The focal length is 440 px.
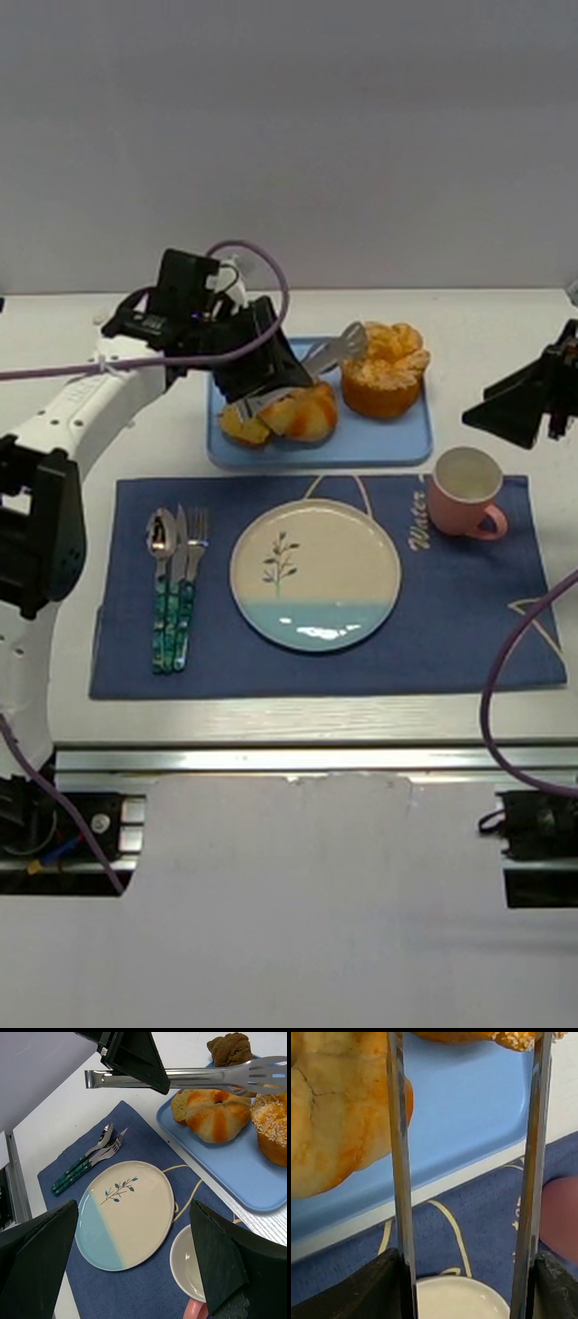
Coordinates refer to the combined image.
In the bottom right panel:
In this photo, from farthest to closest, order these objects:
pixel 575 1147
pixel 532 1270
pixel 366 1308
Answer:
pixel 575 1147, pixel 532 1270, pixel 366 1308

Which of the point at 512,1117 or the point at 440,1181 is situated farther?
the point at 512,1117

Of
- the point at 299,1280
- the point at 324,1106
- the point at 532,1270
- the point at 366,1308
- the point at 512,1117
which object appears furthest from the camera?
the point at 512,1117

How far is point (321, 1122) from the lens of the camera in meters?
0.194

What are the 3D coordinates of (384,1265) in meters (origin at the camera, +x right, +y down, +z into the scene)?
(-0.014, 0.026, 0.128)

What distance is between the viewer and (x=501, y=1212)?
342mm

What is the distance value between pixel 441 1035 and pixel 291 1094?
112 millimetres

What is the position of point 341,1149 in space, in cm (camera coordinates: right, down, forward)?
(-4.0, -1.1, 20.0)

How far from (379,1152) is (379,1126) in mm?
17

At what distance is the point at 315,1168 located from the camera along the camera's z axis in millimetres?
197

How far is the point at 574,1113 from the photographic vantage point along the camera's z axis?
38.1cm

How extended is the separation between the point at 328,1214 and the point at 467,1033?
0.129 metres

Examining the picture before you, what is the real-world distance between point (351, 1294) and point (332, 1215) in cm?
16.2

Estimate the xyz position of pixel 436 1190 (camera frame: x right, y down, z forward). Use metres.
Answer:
(0.002, 0.011, 0.303)

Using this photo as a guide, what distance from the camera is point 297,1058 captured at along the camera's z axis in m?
0.206

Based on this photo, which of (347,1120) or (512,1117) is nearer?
(347,1120)

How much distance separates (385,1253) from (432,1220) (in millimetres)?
160

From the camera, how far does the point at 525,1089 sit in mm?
339

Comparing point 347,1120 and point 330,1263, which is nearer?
point 347,1120

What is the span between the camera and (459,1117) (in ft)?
0.999

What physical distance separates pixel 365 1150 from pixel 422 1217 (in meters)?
0.094

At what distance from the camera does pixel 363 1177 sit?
0.268 metres

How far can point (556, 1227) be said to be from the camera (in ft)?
1.154
